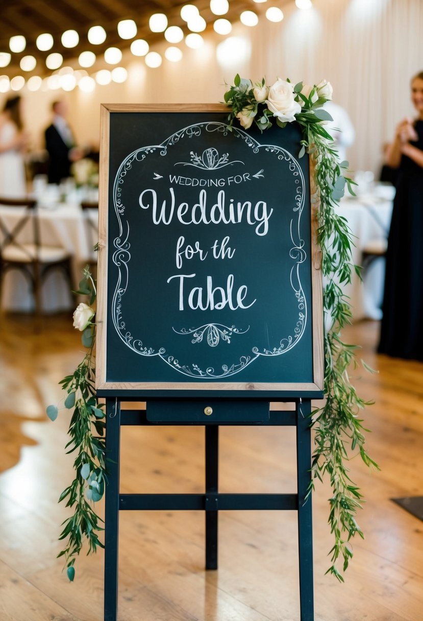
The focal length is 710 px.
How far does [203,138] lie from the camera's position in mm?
1695

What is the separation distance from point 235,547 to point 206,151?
1282mm

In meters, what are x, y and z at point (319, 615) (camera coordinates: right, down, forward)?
(0.29, 0.82, 1.93)

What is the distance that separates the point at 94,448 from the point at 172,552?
26.8 inches

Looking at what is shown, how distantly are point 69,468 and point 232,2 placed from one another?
670 centimetres

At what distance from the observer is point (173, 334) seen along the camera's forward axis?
5.57ft

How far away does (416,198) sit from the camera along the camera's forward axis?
436cm

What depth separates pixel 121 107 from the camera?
1.69 metres

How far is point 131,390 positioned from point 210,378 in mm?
187

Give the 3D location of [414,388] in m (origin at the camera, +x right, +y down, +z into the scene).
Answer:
(1.10, 0.42, 3.86)

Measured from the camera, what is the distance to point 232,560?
2203 mm

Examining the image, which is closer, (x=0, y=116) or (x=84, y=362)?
(x=84, y=362)

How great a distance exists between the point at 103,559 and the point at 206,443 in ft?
1.87

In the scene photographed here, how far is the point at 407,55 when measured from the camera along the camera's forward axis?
268 inches

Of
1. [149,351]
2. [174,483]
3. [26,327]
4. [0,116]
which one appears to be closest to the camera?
[149,351]

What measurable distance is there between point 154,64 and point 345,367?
8.06 m

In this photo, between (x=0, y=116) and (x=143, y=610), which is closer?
(x=143, y=610)

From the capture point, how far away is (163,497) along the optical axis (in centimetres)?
178

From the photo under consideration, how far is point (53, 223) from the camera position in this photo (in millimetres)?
5285

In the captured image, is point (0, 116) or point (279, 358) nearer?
point (279, 358)

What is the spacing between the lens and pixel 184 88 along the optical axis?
7.04 m

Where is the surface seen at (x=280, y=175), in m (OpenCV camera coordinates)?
(0.17, -0.32, 1.70)

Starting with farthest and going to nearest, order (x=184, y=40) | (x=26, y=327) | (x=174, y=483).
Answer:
(x=184, y=40), (x=26, y=327), (x=174, y=483)
